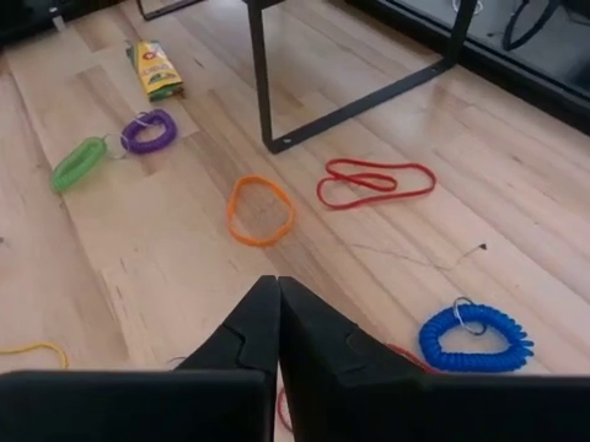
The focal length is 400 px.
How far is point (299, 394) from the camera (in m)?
0.08
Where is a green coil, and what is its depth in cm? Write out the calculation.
Location: (82, 160)
Endpoints: (53, 187), (103, 140)
Span in the image = √((103 − 53)² + (187 − 140)²) = 69 px
Real span ≈ 6.0 cm
Depth = focal length × real span / span in the image = 400 × 6.0 / 69 = 34.8 cm
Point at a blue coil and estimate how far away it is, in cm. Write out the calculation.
Location: (507, 361)
Endpoints: (419, 338), (525, 338)
Span in the image = 525 − 419 = 106 px
Real span ≈ 5.7 cm
Depth = focal length × real span / span in the image = 400 × 5.7 / 106 = 21.5 cm
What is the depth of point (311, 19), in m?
0.47
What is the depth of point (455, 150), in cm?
32.4
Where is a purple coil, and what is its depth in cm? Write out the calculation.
Location: (156, 117)
Endpoints: (121, 142), (173, 123)
Span in the image = √((173 − 121)² + (142 − 123)²) = 55 px
Real span ≈ 5.0 cm
Depth = focal length × real span / span in the image = 400 × 5.0 / 55 = 36.4 cm
